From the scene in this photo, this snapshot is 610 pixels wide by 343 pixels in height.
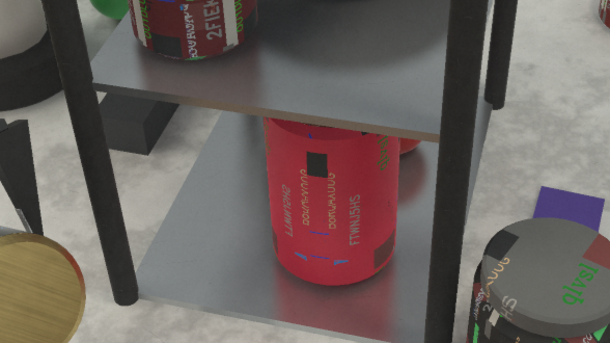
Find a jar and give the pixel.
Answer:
[545,324]

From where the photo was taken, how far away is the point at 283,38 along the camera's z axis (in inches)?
22.68

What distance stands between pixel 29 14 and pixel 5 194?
0.159 metres

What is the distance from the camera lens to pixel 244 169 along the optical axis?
0.754 meters

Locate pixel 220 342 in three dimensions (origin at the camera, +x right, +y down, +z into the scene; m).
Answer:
(-0.054, 0.109, 0.640)

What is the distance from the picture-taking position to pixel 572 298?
52.5cm

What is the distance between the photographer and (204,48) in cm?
55.2

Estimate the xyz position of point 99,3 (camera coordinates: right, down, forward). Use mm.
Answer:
(-182, -148, 893)

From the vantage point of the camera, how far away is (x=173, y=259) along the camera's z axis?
68.7 cm

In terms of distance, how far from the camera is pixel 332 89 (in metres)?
0.539

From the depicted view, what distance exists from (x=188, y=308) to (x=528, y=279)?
0.773ft

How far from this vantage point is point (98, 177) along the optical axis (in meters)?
0.589

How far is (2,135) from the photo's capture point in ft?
1.739

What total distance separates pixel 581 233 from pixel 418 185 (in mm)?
191
